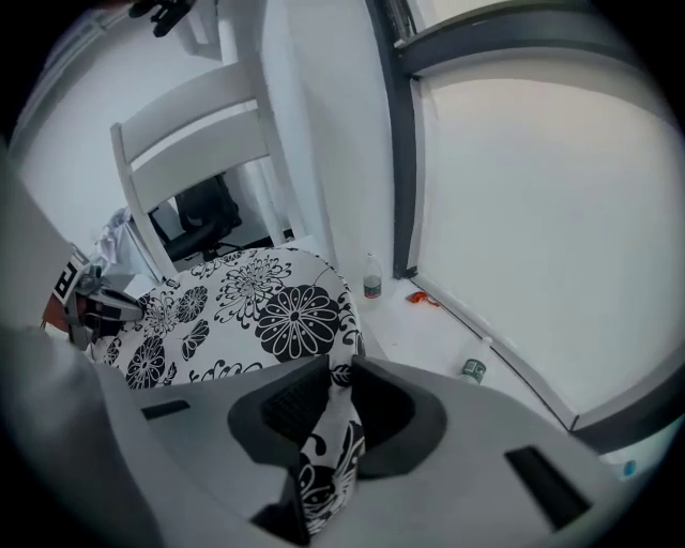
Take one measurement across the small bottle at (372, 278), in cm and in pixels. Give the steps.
Real size ≈ 16.1 cm
Opposite edges: (372, 254), (372, 299)
Size in the image = 299 − 254 = 45 px
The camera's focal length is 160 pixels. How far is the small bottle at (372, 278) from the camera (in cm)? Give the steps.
Distance = focal length × real size / size in the image = 160 × 16.1 / 45 = 57.2 cm
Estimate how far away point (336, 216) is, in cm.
48.3
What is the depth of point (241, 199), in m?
1.150
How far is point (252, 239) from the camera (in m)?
1.344
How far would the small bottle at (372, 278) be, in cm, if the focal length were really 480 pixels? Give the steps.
Distance = focal length × real size / size in the image = 480 × 16.1 / 45 = 171.7 cm
